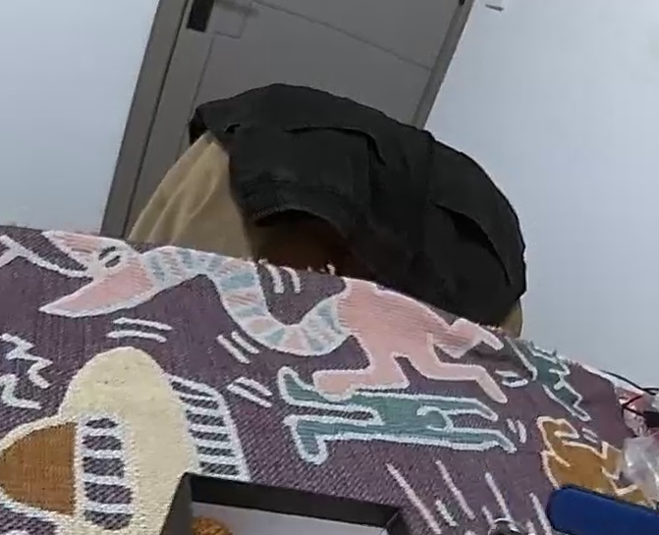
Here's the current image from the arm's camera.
Q1. In the actual world, the spot at x=514, y=389 is how far from the spot at x=261, y=106? Measure in inches. Leave out the unit.
A1. 17.2

Q2. What's nearer the camera in this picture, the spot at x=341, y=39 or the spot at x=514, y=389?
A2. spot at x=514, y=389

Q3. Compare the spot at x=261, y=106 with the spot at x=133, y=442: which one is closer to the camera?
A3. spot at x=133, y=442

